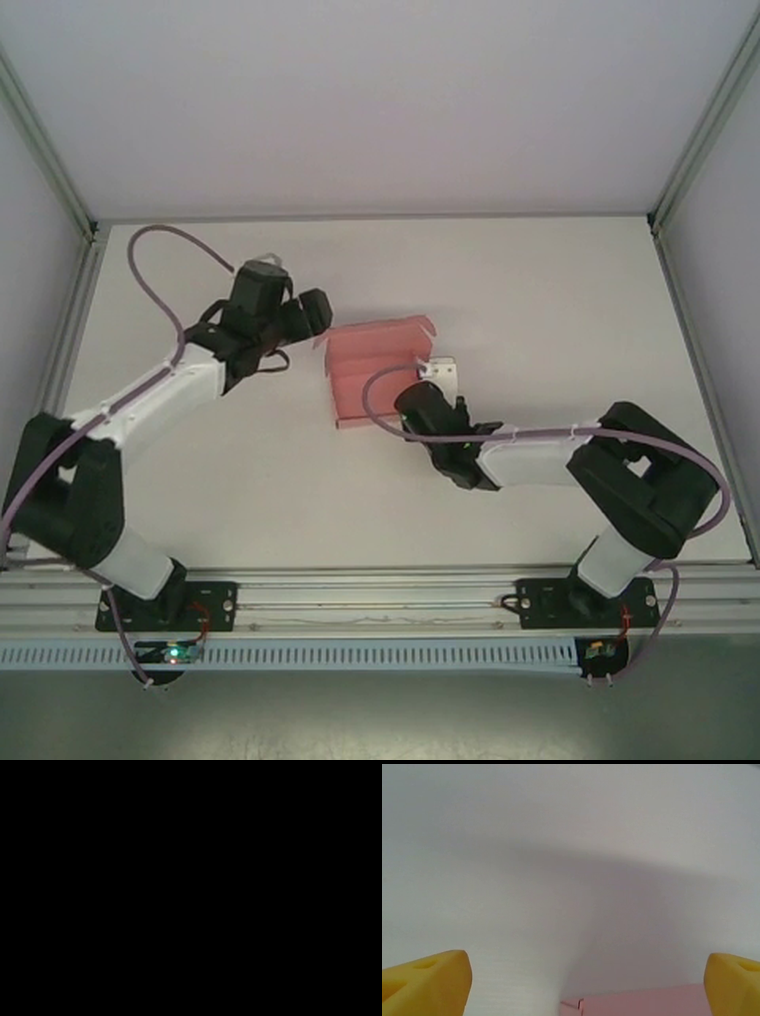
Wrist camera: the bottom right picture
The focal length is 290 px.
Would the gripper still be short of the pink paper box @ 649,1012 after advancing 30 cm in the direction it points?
no
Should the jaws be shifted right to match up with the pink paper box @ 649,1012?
yes
